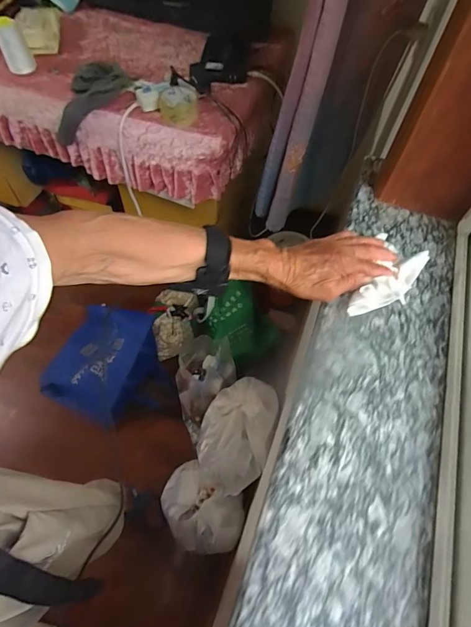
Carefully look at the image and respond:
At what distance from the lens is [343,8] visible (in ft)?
1.743

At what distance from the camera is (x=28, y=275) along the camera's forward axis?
9.88 inches

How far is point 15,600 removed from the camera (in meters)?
0.386

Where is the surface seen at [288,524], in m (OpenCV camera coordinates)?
(0.044, 0.177, 0.309)

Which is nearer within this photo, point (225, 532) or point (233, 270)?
point (233, 270)

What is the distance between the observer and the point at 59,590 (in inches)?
17.77

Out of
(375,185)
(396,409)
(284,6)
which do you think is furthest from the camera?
(284,6)

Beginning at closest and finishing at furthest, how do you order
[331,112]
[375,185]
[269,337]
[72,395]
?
[375,185]
[331,112]
[72,395]
[269,337]

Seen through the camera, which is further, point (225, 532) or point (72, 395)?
point (72, 395)

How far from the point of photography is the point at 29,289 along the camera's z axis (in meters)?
0.253

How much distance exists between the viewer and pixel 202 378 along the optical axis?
107.0cm

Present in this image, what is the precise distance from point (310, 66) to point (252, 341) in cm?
84.6

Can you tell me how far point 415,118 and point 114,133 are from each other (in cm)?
66.9

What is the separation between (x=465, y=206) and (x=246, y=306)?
2.817 feet

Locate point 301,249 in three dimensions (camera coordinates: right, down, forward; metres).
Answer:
(0.075, -0.072, 0.420)

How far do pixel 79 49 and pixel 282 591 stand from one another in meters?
1.177

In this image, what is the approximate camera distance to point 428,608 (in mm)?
283

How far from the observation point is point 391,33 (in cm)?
62.4

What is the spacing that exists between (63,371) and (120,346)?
0.217 meters

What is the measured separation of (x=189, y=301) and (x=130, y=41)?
777 millimetres

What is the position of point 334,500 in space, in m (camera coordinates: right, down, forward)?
(0.086, 0.161, 0.319)

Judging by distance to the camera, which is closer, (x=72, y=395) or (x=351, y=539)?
(x=351, y=539)

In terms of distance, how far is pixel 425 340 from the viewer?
402 millimetres
